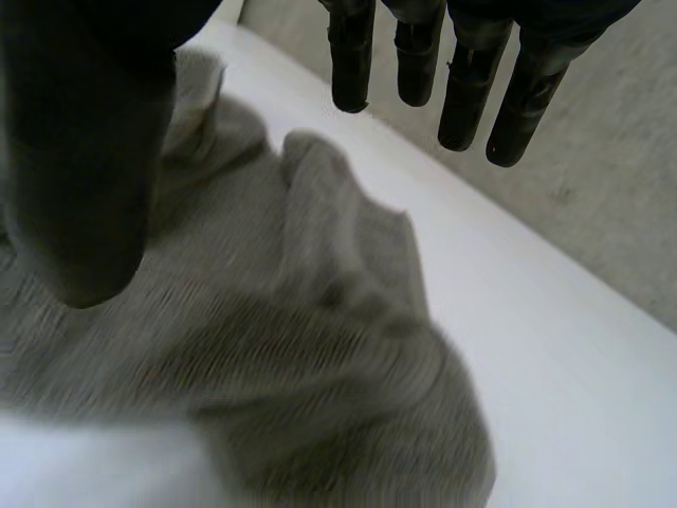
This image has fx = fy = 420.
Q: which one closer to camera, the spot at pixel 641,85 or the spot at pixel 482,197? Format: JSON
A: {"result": "spot at pixel 641,85"}
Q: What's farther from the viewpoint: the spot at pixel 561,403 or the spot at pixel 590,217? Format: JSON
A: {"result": "spot at pixel 590,217"}
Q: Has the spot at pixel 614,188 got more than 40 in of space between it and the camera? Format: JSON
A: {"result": false}
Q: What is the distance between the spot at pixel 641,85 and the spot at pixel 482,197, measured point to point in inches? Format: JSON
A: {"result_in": 10.0}
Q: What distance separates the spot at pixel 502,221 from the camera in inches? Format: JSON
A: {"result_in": 25.1}
